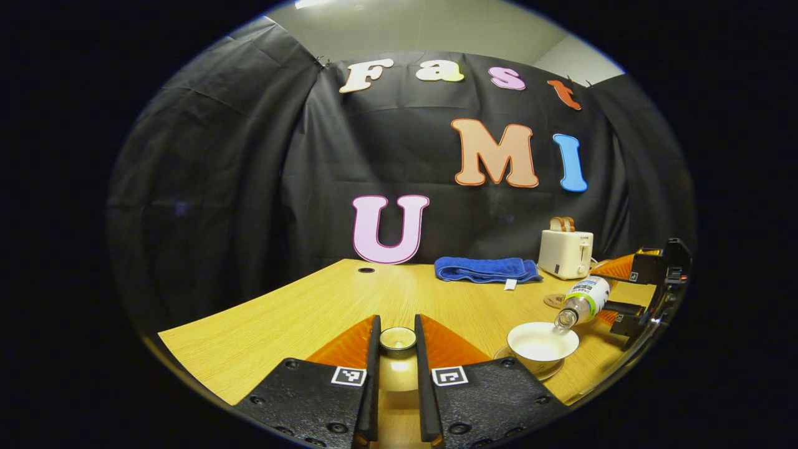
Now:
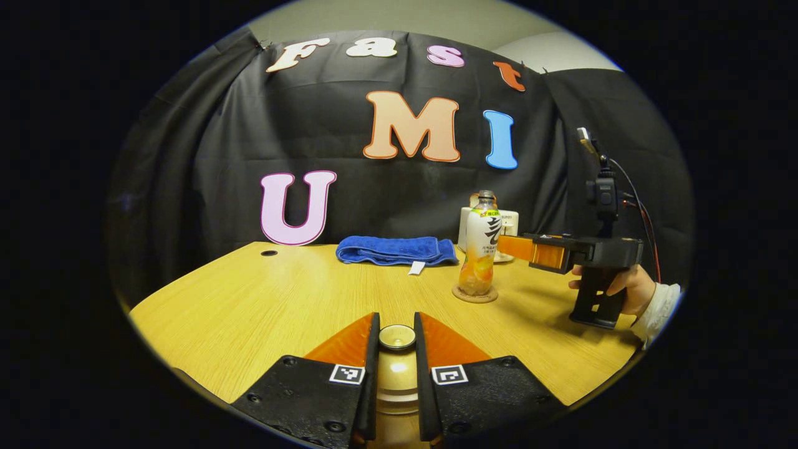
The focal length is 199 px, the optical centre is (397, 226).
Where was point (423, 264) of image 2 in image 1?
[515, 281]
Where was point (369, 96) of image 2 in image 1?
[453, 123]
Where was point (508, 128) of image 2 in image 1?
[576, 151]
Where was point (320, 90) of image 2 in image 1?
[402, 115]
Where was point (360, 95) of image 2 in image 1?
[444, 121]
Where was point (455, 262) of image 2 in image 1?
[540, 279]
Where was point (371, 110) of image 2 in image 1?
[457, 138]
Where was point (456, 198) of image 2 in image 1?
[536, 221]
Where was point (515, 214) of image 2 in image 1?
[590, 235]
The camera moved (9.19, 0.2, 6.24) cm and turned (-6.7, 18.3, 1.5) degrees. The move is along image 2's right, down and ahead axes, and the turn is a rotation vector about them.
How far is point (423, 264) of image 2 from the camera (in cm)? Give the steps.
Same point in image 1: (515, 281)
Lens distortion: too large to triangulate
Estimated depth ≈ 46.9 cm
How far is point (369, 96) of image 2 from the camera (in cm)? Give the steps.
Same point in image 1: (453, 123)
Lens distortion: too large to triangulate
Estimated depth ≈ 57.2 cm
